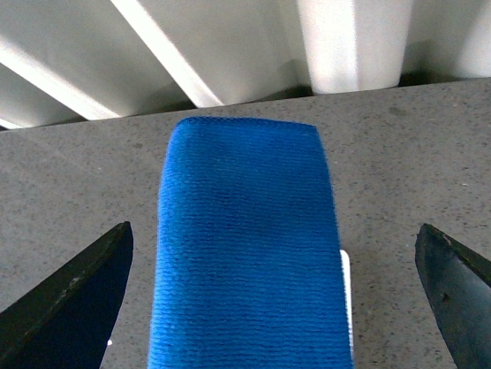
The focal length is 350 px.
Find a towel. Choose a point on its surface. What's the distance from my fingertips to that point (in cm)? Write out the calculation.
Where the fingertips would meet: at (269, 238), depth ≈ 10.2 cm
Towel: at (248, 247), depth ≈ 16.8 cm
Ahead = object depth - fingertip depth = 16.8 - 10.2 = 6.6 cm
Right of the fingertips ≈ -0.4 cm
Down from the fingertips ≈ 1.8 cm
Distance = √(ahead² + right² + down²) = √(6.6² + (-0.4)² + 1.8²) = 6.9 cm
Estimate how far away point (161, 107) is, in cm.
47.9
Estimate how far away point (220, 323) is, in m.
0.150
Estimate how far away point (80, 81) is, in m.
0.379
